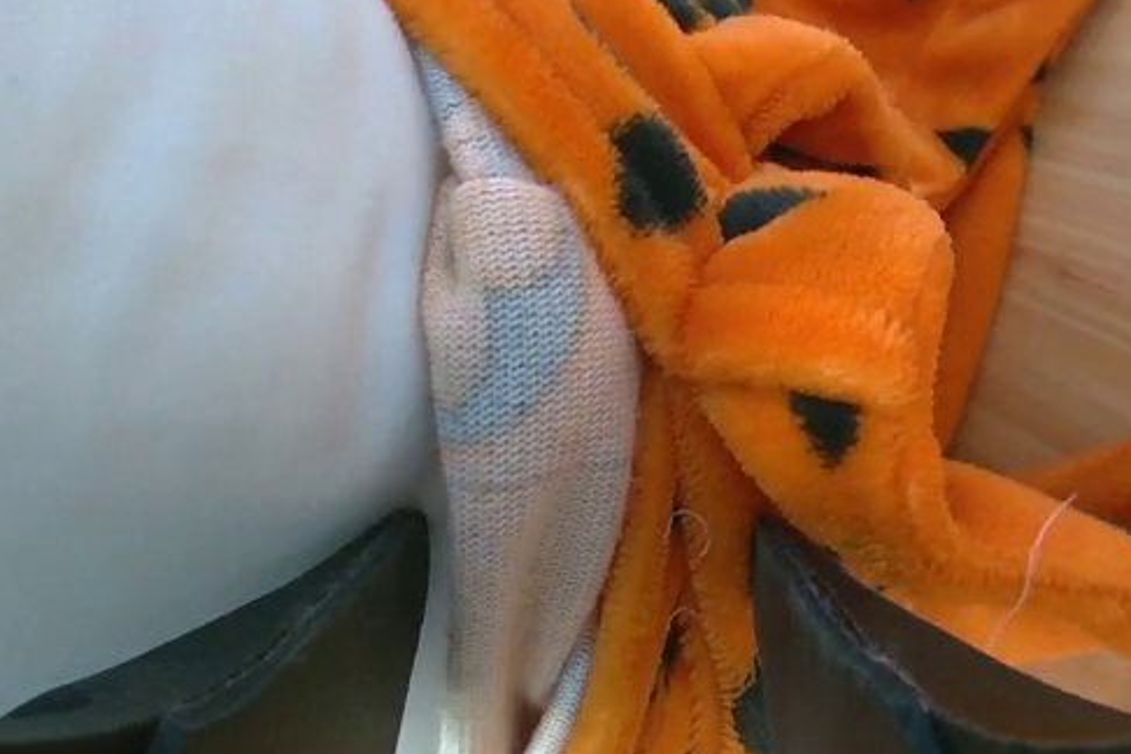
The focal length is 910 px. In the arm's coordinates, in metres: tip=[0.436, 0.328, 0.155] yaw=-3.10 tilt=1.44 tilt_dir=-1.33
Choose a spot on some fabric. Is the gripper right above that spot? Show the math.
Fabric: at (769, 75)
Where the gripper would land: (1078, 636)
Gap right in the picture ≈ 0.048 m, after correcting for the viewing angle (in raw pixels, the point is left of the landing spot)
Gap up in the picture ≈ 0.064 m
Picture right, in the arm's axes = (cos(yaw), sin(yaw)) = (cos(-3.10), sin(-3.10)) = (-0.999, -0.042)
Picture up, in the arm's axes = (-sin(yaw), cos(yaw)) = (0.042, -0.999)
Move = gap right * picture right + gap up * picture up = 0.048 * (-0.999, -0.042) + 0.064 * (0.042, -0.999) = (-0.045, -0.066) m
Goal = tip + move = (0.436, 0.328) + (-0.045, -0.066) = (0.391, 0.262) m
Distance to move = sqrt((-0.045)^2 + (-0.066)^2) = 0.080 m
Lined up (within 0.02 m)? 0.080 >= 0.02, so no
